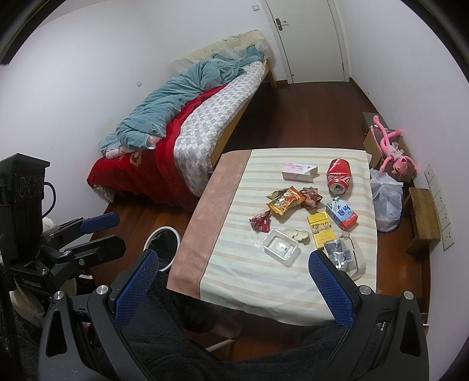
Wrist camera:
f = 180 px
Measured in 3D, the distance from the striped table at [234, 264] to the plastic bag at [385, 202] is 86.3 cm.
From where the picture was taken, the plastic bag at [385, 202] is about 71.3 cm away.
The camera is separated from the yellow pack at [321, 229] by 43.6 cm.
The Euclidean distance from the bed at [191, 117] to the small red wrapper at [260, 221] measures 99.7 cm.
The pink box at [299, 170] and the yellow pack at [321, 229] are 20.9 cm apart.
